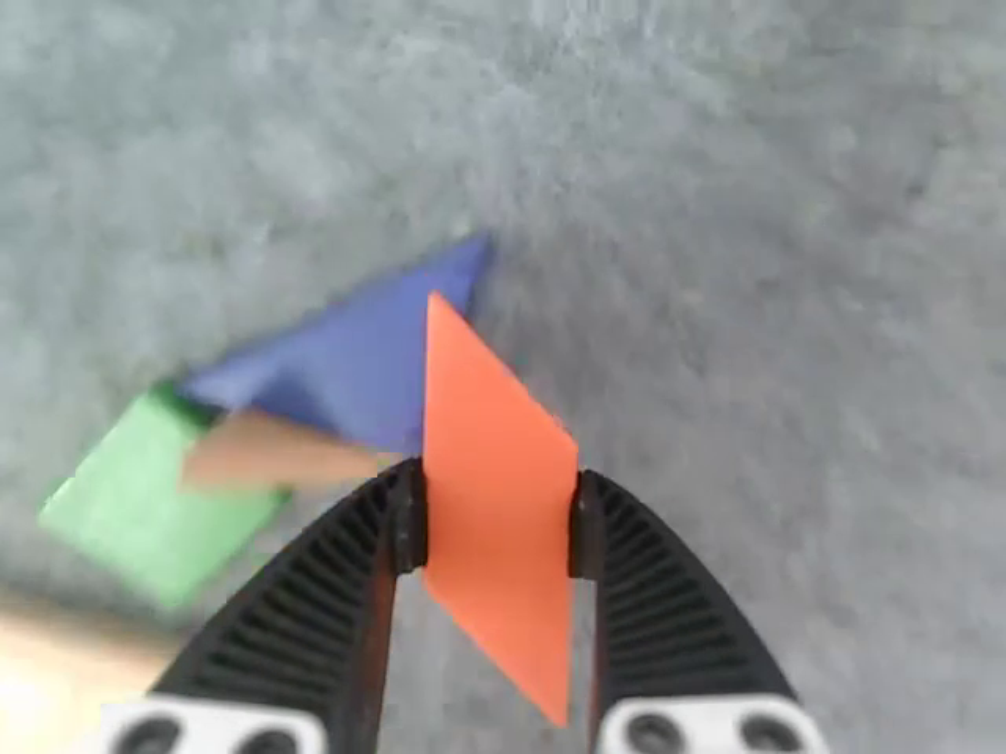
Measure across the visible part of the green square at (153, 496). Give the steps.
True span ≈ 3.6 cm
Endpoints: (96, 447), (228, 561)
Apparent span = √((228 − 96)² + (561 − 447)²) = 174 px
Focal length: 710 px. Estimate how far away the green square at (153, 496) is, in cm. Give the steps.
Distance = focal length × true span / apparent span = 710 × 3.6 / 174 = 14.7 cm
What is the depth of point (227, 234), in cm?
14.4
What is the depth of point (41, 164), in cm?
13.8
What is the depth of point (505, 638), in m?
0.126
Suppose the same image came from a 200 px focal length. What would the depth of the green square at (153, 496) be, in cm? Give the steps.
Distance = focal length × true span / apparent span = 200 × 3.6 / 174 = 4.1 cm
